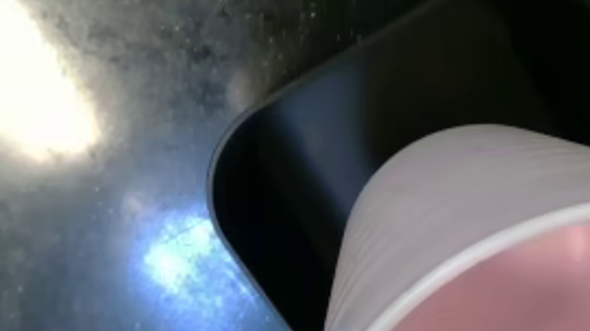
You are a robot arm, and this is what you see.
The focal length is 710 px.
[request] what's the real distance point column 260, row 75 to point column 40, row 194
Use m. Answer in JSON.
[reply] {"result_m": 0.065}
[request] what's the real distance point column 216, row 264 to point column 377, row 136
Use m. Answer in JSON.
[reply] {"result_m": 0.055}
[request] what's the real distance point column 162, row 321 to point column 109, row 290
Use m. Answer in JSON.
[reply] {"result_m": 0.017}
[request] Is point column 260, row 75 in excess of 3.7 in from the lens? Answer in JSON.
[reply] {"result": true}
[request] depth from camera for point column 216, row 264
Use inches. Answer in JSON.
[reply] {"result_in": 7.5}
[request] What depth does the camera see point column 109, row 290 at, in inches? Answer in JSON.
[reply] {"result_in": 7.5}
